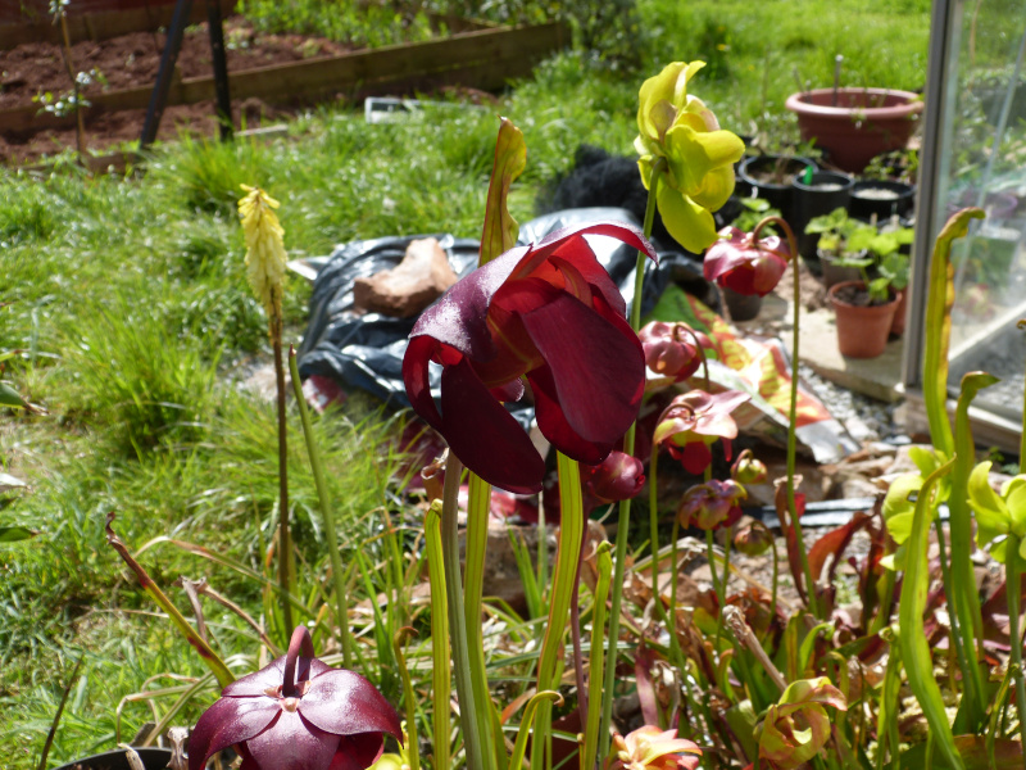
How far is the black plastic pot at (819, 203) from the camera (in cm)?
318.7
